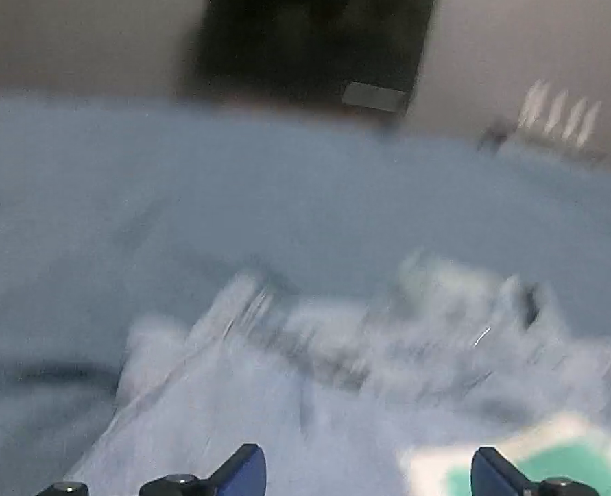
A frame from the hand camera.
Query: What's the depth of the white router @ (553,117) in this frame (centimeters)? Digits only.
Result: 177.9
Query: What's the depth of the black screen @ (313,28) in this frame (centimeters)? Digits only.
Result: 158.6
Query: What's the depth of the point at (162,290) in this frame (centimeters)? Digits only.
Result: 35.5
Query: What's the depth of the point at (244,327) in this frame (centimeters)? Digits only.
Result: 31.3
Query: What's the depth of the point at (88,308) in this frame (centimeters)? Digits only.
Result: 31.9
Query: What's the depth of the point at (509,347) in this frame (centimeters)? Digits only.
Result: 35.0
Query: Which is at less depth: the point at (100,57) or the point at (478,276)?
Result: point at (478,276)
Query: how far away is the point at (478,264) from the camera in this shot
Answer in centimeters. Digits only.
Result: 46.7
